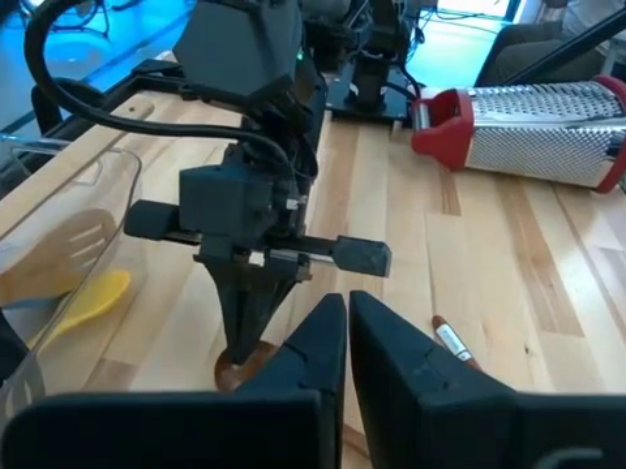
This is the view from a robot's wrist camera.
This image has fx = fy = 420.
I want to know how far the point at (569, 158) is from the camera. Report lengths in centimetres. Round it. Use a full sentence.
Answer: The point at (569, 158) has a depth from the camera of 51 cm.
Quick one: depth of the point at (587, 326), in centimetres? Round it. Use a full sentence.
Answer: The distance between the lens and the point at (587, 326) is 37 cm.
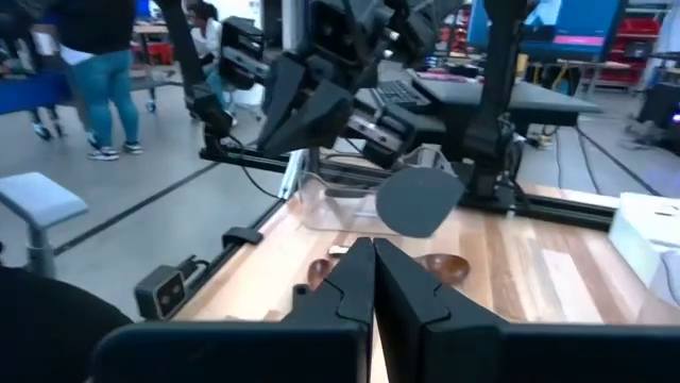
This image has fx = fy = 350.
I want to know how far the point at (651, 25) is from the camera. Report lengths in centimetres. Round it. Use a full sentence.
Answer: The point at (651, 25) has a depth from the camera of 449 cm.
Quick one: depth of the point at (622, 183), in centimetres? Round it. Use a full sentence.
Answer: The distance between the lens and the point at (622, 183) is 309 cm.
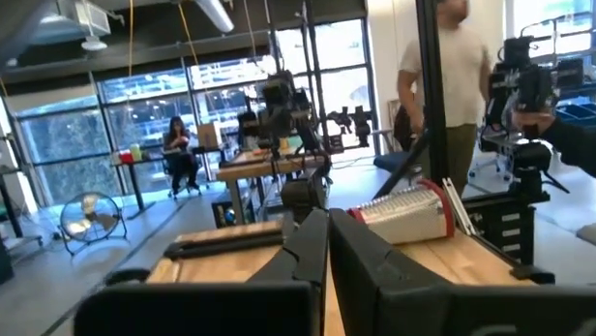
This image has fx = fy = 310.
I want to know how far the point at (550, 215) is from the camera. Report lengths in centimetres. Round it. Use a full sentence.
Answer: The point at (550, 215) has a depth from the camera of 249 cm.
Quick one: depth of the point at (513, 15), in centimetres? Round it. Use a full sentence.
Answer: The distance between the lens and the point at (513, 15) is 412 cm.
